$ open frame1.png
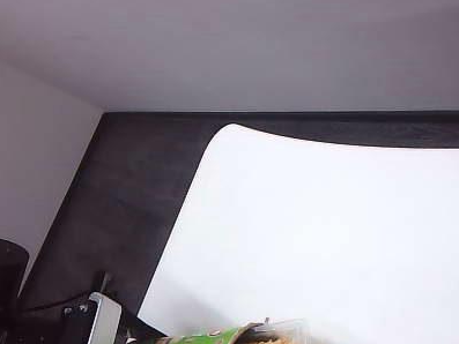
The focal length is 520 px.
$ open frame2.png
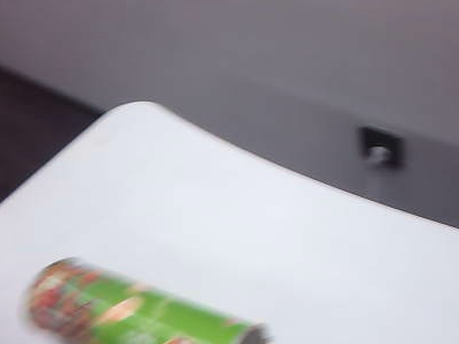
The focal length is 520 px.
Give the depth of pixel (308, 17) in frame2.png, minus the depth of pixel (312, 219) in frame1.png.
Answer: 0.4 m.
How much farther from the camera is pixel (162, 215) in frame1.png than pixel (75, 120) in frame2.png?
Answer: 0.3 m.
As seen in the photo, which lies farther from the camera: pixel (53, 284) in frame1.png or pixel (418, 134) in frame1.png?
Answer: Pixel (53, 284) in frame1.png.
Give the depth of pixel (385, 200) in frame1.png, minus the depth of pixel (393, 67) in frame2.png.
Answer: -0.4 m.
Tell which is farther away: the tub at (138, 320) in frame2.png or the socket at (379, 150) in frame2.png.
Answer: The socket.
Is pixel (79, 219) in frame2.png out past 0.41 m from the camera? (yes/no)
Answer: Yes.
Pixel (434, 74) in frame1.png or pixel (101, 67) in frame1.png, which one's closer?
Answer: Pixel (434, 74) in frame1.png.
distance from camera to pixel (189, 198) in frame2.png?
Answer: About 0.6 m.
